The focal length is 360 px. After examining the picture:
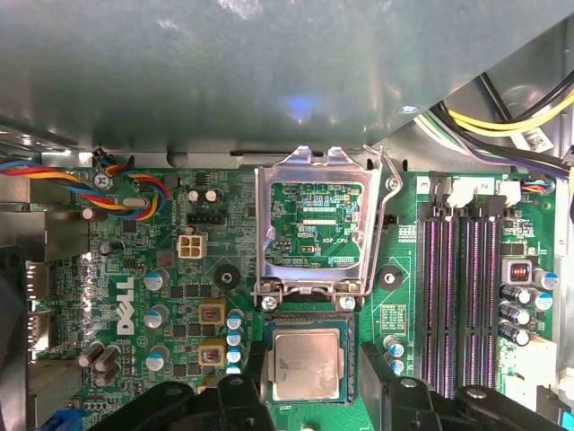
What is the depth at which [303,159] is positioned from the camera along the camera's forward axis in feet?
0.432

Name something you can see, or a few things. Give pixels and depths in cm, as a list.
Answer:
- cpu (307, 364): 15.9 cm
- motherboard (180, 297): 16.2 cm

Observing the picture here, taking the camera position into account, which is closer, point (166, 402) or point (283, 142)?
point (166, 402)

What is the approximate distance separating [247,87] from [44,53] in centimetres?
3.8

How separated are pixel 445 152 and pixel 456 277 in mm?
60

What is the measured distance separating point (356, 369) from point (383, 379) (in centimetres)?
4.8

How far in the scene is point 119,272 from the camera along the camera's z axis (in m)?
0.161

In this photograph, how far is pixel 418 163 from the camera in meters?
0.174

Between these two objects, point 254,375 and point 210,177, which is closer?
point 254,375

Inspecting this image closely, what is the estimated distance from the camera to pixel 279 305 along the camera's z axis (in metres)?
0.164

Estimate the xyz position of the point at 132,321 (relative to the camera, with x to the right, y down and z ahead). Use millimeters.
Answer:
(-71, 46, 162)

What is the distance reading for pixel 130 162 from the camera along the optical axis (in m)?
0.167

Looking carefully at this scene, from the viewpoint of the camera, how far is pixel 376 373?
123 millimetres

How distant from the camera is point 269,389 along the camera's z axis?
0.157 meters

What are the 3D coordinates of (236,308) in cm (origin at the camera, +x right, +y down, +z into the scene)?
(-2.4, 4.1, 16.4)

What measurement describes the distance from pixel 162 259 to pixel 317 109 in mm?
99

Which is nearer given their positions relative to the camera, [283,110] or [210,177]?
[283,110]

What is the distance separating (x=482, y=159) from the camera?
0.157m
